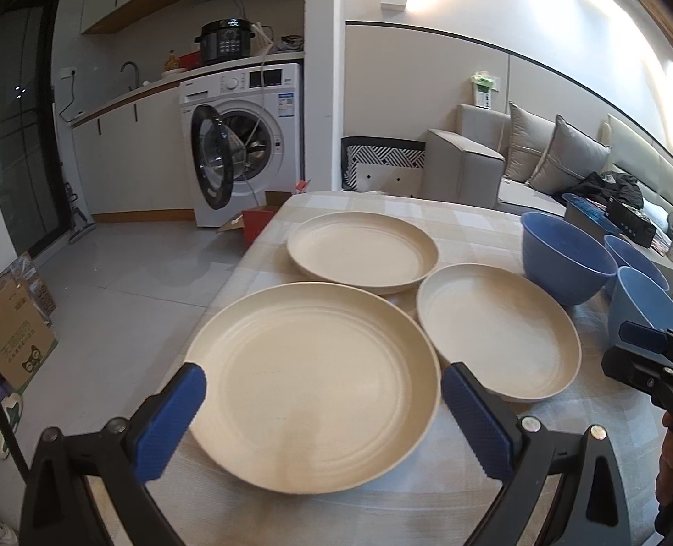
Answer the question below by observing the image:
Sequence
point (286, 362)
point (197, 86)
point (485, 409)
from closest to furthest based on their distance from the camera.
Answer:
point (485, 409) → point (286, 362) → point (197, 86)

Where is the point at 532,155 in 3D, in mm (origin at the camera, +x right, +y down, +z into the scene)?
(1091, -660, 1174)

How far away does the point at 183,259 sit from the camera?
118.8cm

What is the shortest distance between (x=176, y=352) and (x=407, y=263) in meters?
0.758

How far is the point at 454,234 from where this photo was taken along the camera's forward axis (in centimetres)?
45.5

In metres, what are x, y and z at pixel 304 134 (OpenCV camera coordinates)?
(-0.139, -0.628, 1.154)

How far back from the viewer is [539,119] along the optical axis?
1.106 meters

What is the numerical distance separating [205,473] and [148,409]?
0.123 metres

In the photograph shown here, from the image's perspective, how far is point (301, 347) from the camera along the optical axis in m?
0.242

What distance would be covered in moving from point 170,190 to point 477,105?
1.929 meters

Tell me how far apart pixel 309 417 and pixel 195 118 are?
4.189 ft

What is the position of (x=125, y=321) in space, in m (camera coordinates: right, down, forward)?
(-0.801, 0.179, 0.834)

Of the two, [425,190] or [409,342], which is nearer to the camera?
[409,342]

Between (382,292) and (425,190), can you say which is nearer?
(382,292)

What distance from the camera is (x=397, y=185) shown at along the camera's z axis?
174.0 centimetres

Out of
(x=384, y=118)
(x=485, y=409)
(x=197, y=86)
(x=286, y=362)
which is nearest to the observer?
(x=485, y=409)

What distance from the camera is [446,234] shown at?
1.479 ft

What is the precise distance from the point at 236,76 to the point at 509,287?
1293 millimetres

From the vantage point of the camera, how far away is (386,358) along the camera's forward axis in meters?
0.233

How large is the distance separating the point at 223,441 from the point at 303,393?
0.072m

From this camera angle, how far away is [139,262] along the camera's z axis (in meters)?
1.162

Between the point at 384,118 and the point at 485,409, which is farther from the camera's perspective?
the point at 384,118

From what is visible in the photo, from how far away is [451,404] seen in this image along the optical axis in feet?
0.318
